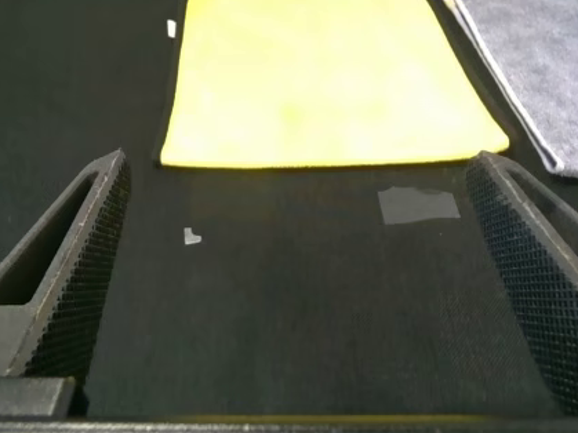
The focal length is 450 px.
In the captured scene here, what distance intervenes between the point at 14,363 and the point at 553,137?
17.29 inches

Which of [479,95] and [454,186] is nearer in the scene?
[454,186]

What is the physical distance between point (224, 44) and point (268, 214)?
0.217 m

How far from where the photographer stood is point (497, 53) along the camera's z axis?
17.94 inches

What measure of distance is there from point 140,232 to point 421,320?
0.206 meters

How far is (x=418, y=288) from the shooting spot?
0.310 metres

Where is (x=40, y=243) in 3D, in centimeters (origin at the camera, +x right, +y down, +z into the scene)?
(-5.1, 0.6, 8.7)

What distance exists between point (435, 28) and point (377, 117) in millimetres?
159

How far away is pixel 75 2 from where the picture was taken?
0.505 metres

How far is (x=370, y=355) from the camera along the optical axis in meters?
0.281

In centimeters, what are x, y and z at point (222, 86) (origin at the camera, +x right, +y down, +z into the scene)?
(-6.4, -12.5, 42.0)

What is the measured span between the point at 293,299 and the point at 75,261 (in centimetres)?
22.5

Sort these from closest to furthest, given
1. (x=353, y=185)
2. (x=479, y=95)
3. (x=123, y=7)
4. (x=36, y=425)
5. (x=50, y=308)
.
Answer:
(x=36, y=425)
(x=50, y=308)
(x=353, y=185)
(x=479, y=95)
(x=123, y=7)

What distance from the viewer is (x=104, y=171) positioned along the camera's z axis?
4.15 inches

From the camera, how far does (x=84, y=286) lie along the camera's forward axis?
89 millimetres

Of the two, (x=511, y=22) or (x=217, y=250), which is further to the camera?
(x=511, y=22)

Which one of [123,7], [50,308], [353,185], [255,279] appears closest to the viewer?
[50,308]

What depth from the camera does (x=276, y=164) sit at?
0.366m

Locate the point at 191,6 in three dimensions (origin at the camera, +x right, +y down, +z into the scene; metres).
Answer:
(-0.112, -0.240, 0.494)

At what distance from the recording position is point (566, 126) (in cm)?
40.7

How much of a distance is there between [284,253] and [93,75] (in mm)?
281

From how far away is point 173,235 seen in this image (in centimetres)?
32.5
